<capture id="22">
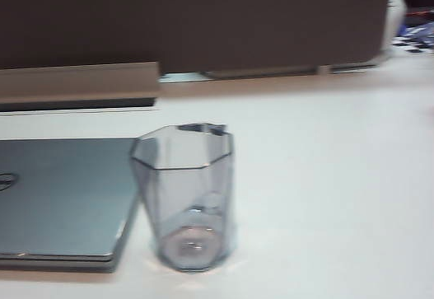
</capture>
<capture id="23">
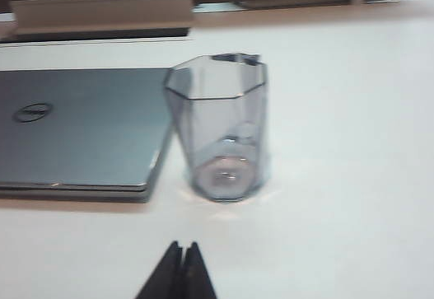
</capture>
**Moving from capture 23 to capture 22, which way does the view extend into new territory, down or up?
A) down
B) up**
B

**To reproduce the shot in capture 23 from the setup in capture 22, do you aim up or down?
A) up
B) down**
B

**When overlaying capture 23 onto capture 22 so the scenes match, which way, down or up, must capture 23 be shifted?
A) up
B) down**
B

